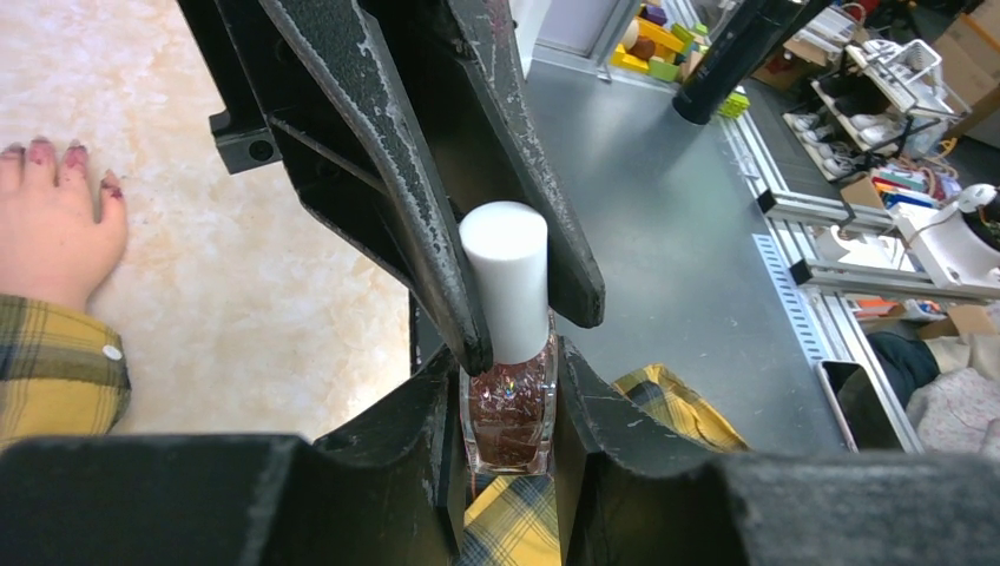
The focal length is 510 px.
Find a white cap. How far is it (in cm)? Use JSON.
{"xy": [501, 230], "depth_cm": 8.9}
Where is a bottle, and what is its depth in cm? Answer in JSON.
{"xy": [508, 395], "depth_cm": 11.0}
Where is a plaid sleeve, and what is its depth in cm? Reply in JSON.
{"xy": [64, 376], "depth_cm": 30.1}
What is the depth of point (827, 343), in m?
0.64
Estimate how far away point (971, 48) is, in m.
3.35
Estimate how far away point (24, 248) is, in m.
0.34
